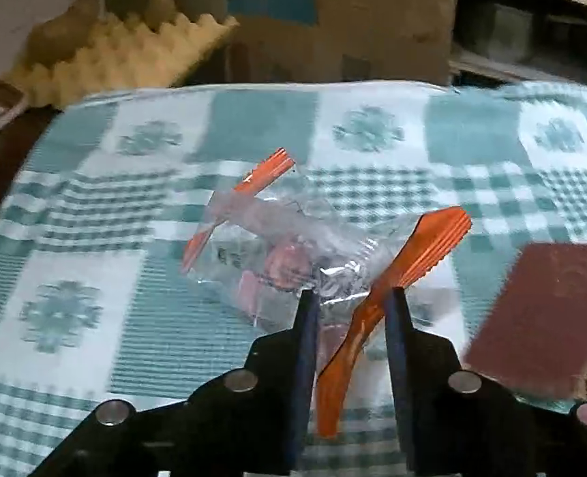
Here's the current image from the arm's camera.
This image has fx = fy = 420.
distance from camera to the surface at [379, 388]? -> 16.3 cm.
Please report the distance between the lens and the surface at [271, 385]. -> 7.7 cm.
Can you tell how far the surface at [338, 120] is from the camera? -> 29.1 cm.
what is distance of the surface at [378, 465] to the camera -> 14.1 cm.
What's the distance to the surface at [206, 354] from the camera position? -> 17.6 cm.
distance from camera to the surface at [79, 122]? -> 30.2 cm.
Find the depth of the surface at [259, 189]. -> 17.2 cm.
